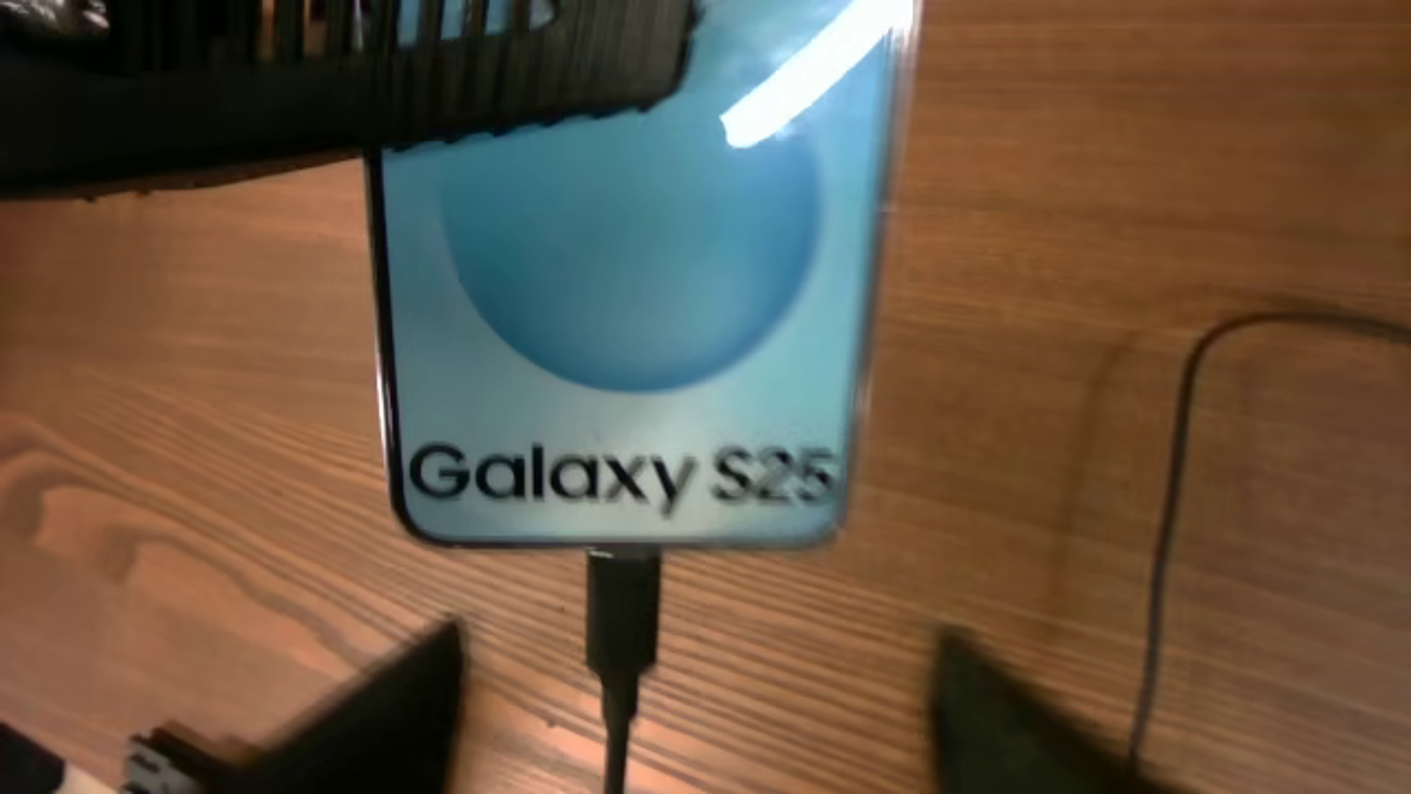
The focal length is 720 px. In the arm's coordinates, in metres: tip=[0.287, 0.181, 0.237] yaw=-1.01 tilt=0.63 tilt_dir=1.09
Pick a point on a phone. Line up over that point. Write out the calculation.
Phone: pixel (625, 254)
Where the gripper would land: (888, 525)
Error right in the picture: about -0.007 m
Error up in the picture: about 0.053 m
Picture right, in the arm's axes = (cos(yaw), sin(yaw)) = (cos(-1.01), sin(-1.01)) = (0.532, -0.847)
Picture up, in the arm's axes = (-sin(yaw), cos(yaw)) = (0.847, 0.532)
Move = error right * picture right + error up * picture up = -0.007 * (0.532, -0.847) + 0.053 * (0.847, 0.532) = (0.041, 0.034) m
New position = tip + move = (0.287, 0.181) + (0.041, 0.034) = (0.328, 0.215) m
Length of the move = sqrt(0.041^2 + 0.034^2) = 0.053 m
Already lined up (within 0.02 m)? 0.053 >= 0.02, so no
